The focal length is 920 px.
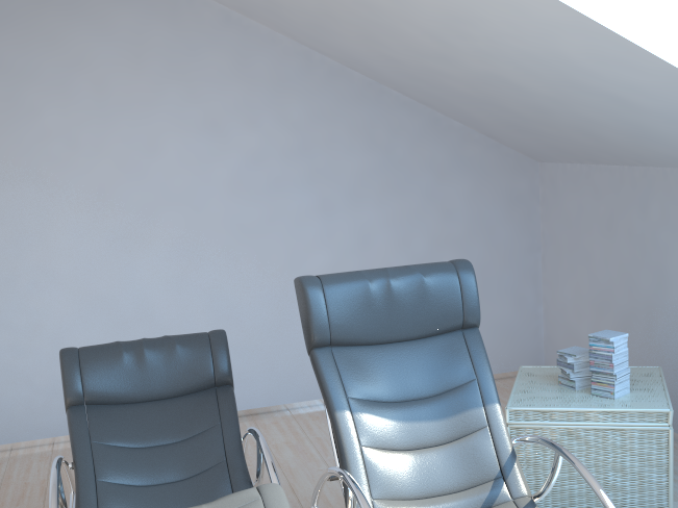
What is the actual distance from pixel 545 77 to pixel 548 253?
92.2 inches

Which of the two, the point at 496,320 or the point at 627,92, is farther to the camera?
the point at 496,320

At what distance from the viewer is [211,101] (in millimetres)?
5799

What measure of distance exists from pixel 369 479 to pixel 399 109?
129 inches

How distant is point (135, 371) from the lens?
4.06m

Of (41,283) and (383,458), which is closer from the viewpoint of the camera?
(383,458)

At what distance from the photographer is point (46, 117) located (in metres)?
5.58

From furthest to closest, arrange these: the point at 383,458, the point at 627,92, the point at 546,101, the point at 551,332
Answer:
the point at 551,332 → the point at 546,101 → the point at 627,92 → the point at 383,458

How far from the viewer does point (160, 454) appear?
12.5ft

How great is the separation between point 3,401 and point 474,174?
11.0ft

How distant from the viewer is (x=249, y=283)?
5985 mm

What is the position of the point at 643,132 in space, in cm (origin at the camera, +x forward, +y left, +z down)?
(442, -146, -58)

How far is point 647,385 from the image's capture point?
438 cm

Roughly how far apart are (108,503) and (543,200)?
3.87 metres

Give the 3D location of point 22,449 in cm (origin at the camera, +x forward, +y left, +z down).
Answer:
(573, 196, 121)

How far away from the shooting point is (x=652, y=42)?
3299 millimetres

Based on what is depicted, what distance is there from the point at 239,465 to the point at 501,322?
3158 mm

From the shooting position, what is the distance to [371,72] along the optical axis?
5.81m

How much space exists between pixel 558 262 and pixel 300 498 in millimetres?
2602

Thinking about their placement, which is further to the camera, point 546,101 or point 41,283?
point 41,283

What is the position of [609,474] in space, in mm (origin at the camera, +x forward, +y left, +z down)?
(4122, -1234, 1003)

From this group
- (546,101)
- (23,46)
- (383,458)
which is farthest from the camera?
(23,46)

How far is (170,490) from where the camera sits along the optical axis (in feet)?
12.0
